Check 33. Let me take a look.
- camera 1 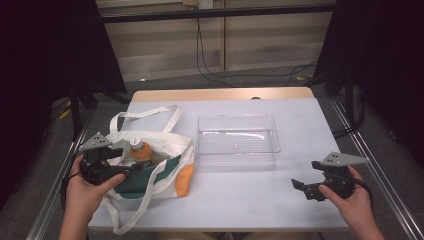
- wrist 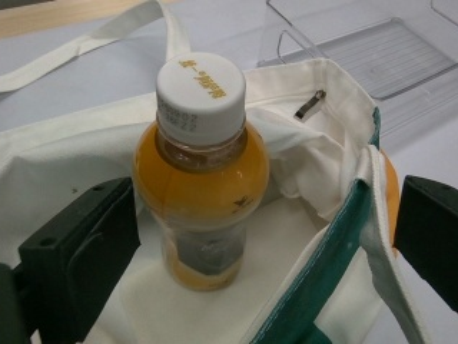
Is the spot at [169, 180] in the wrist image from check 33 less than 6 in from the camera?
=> Yes
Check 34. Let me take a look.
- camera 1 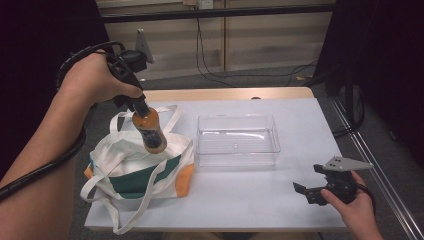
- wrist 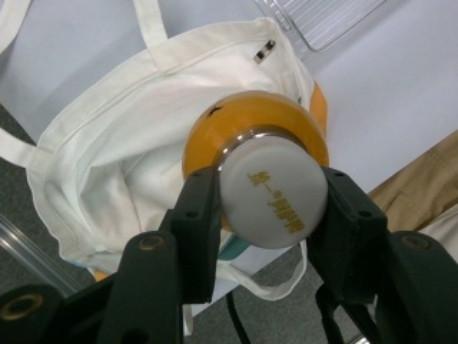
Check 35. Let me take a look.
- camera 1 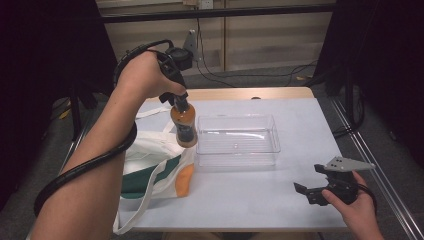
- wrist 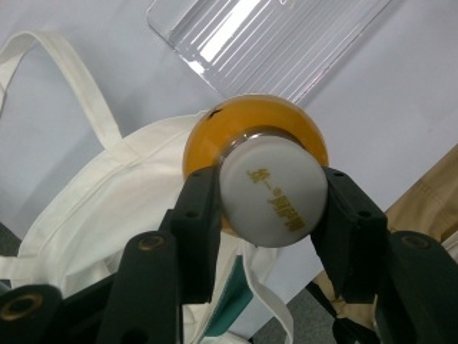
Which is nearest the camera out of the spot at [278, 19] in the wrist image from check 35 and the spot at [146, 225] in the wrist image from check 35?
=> The spot at [146, 225] in the wrist image from check 35
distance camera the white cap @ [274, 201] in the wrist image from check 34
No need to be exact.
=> ~4 in
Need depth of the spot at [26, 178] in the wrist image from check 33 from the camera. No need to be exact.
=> ~7 in
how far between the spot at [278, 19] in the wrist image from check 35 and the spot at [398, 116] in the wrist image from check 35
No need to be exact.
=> ~7 in
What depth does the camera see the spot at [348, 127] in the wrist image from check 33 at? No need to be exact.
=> ~8 in
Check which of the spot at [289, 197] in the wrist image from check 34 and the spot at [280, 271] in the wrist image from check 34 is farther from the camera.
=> The spot at [280, 271] in the wrist image from check 34
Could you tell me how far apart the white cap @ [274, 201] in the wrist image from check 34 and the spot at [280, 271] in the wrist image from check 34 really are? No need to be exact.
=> ~44 in
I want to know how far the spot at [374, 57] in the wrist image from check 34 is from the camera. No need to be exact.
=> ~14 in
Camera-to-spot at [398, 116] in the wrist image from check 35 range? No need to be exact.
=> ~14 in
